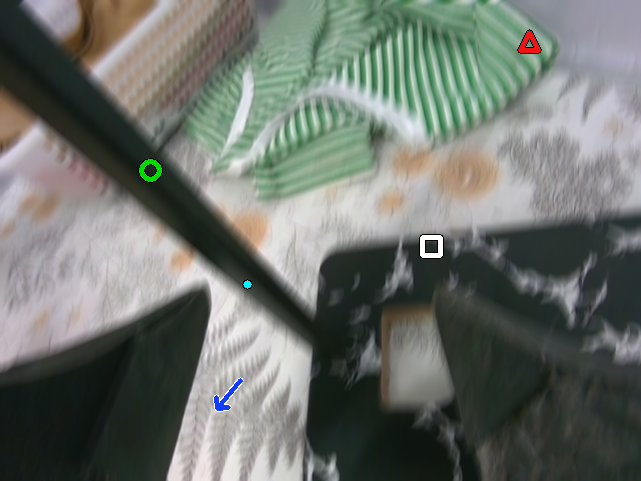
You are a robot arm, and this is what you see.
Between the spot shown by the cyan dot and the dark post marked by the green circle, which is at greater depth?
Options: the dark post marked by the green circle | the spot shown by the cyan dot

the spot shown by the cyan dot

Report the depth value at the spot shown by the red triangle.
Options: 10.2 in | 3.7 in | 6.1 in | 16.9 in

10.2 in

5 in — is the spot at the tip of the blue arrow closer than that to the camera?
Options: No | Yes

No

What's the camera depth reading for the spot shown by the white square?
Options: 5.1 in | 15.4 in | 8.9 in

8.9 in

